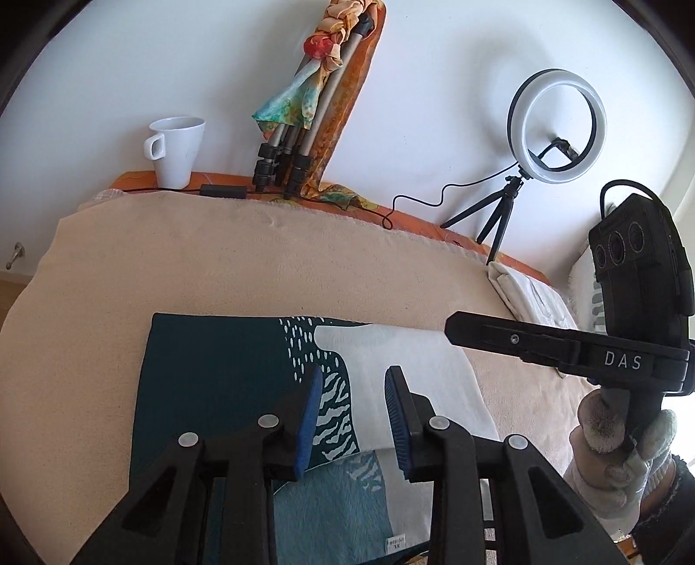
Measured from the camera, the closer of point column 157, row 402 and point column 265, row 91 is point column 157, row 402.
Point column 386, row 313 sits 27.5 cm from the camera.
The segment joining point column 416, row 116 and point column 366, row 141 has a length of 9.5 cm.
Checking point column 416, row 116 against point column 268, row 129, the farther from the camera turns out to be point column 416, row 116.
In this image, the depth of point column 366, row 141 is roughly 37.4 cm.
The depth at point column 423, row 330 is 27.3 cm.
The distance from point column 157, row 402 to point column 265, row 91 is 39.2 cm.
